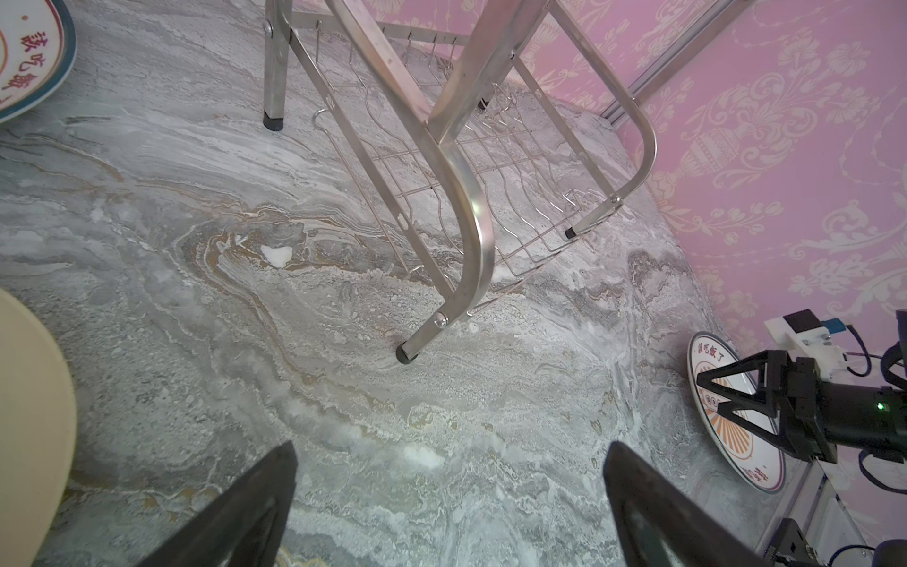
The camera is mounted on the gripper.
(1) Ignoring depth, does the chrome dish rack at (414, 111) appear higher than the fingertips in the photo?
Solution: yes
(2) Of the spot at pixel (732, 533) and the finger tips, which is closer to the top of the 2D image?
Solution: the finger tips
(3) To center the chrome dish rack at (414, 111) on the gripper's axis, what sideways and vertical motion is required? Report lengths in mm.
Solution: left by 17 millimetres, up by 86 millimetres
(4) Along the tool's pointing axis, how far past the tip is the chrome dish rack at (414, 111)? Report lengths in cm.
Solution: 10.7 centimetres
